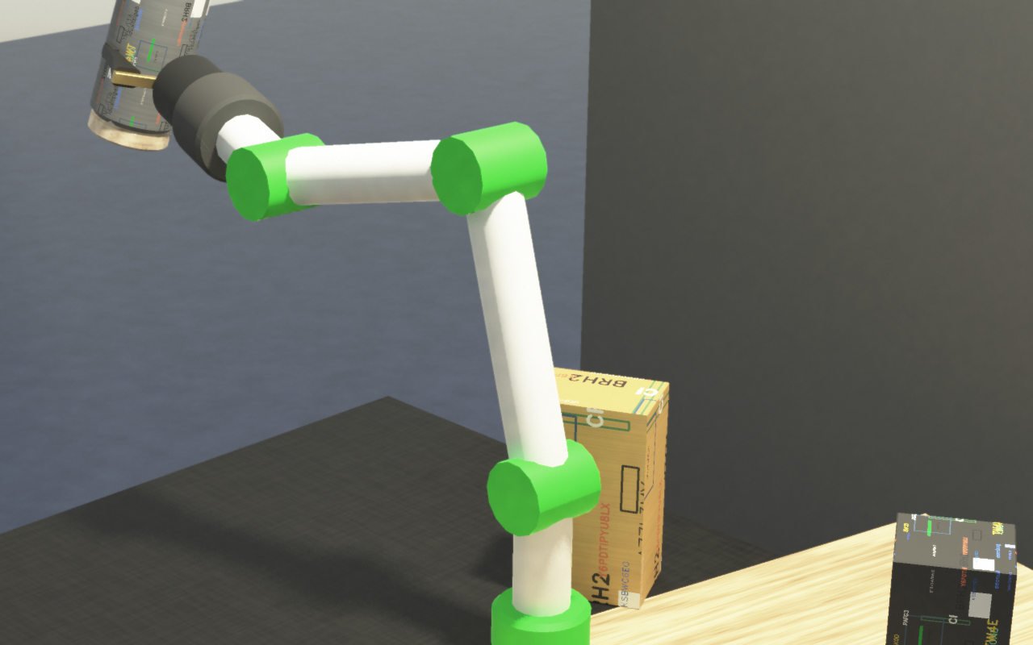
Could you check which is nearer to the camera, the point at (706, 35) or the jar at pixel (149, 52)? Reply in plain English.
Answer:
Of the point at (706, 35) and the jar at pixel (149, 52), the one in front from the camera's view is the jar at pixel (149, 52).
I'd like the distance from the camera to the point at (248, 186). Report lengths in meters. Reply in plain English.
Answer:
The camera sees the point at (248, 186) at a depth of 1.50 meters.
Estimate depth: the point at (141, 1). Report lengths in meters. Reply in plain English.
Answer:
Seen from the camera, the point at (141, 1) lies at a depth of 1.66 meters.
How far away does the point at (483, 511) sit from the point where this was shot in meters? Reply in plain English.
Answer:
Along the camera's viewing axis, the point at (483, 511) is 1.71 meters out.
Find the depth of the point at (71, 454). Report lengths in meters. Reply in plain English.
Answer:
The distance from the camera to the point at (71, 454) is 3.34 meters.
